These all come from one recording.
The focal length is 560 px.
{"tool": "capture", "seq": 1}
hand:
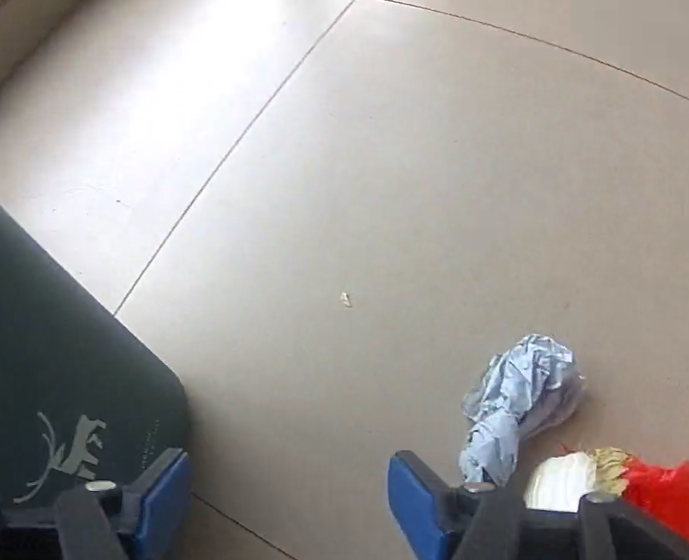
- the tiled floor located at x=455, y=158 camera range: 51.2 cm.
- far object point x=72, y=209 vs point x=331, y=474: Point x=72, y=209.
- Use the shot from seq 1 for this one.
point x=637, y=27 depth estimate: 58.1 cm.
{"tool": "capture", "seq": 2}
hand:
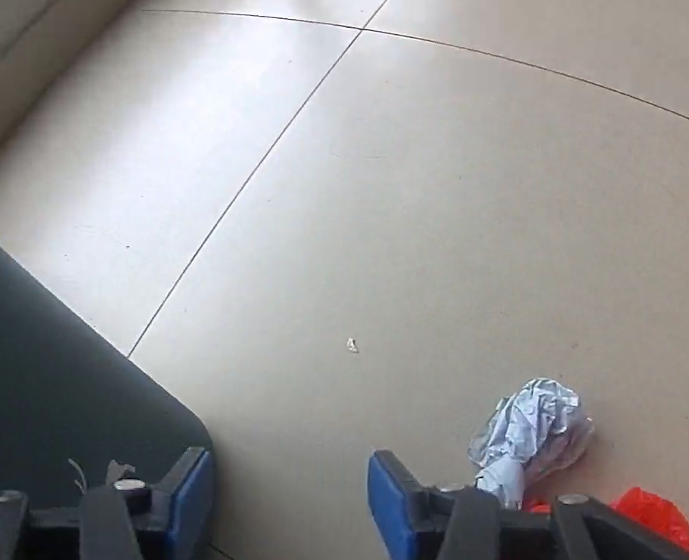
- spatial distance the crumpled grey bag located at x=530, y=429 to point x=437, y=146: 30.5 cm.
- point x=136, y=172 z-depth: 63.1 cm.
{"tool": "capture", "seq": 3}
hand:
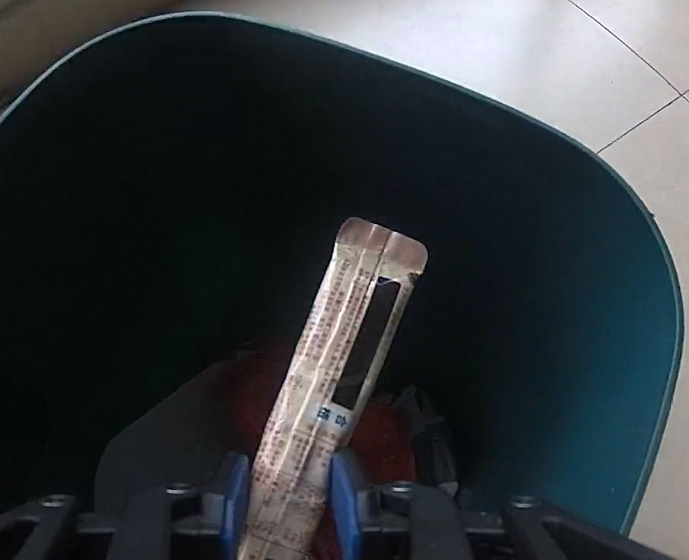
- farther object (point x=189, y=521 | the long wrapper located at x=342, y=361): The long wrapper located at x=342, y=361.
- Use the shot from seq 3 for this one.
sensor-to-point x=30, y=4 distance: 57.7 cm.
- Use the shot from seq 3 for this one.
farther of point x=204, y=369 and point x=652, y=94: Point x=652, y=94.
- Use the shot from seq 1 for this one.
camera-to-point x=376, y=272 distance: 46.5 cm.
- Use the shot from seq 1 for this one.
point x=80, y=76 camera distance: 67.7 cm.
